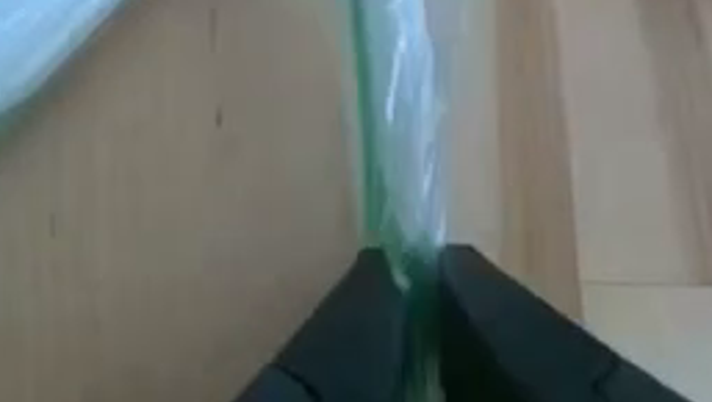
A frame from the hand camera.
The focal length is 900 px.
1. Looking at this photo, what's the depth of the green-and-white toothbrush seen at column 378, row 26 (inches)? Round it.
5 in
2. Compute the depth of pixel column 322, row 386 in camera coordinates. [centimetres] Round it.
7 cm
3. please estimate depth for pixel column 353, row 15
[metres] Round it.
0.13 m
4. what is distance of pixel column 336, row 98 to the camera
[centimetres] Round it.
12 cm
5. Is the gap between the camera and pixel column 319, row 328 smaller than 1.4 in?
nope
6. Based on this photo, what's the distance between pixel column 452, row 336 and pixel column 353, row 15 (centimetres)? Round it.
5 cm
